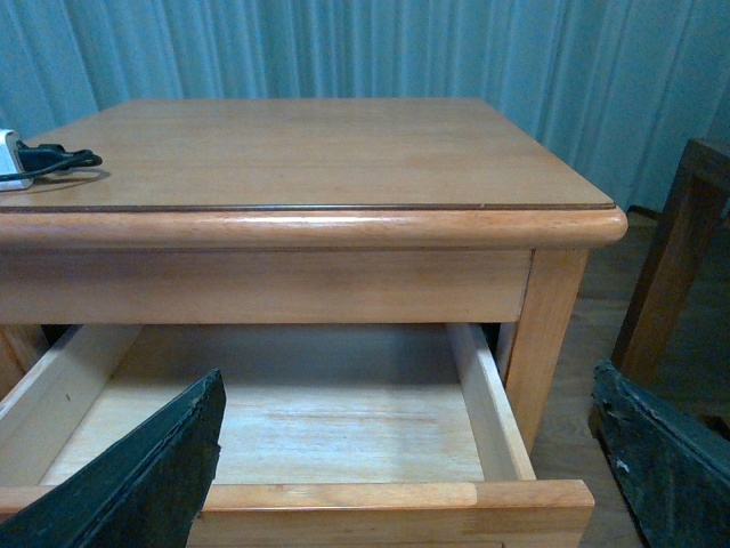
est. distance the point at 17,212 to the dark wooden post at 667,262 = 24.1 inches.
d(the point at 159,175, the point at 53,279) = 3.9 inches.
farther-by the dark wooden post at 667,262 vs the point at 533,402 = 6.1 inches.
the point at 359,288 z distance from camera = 11.9 inches.
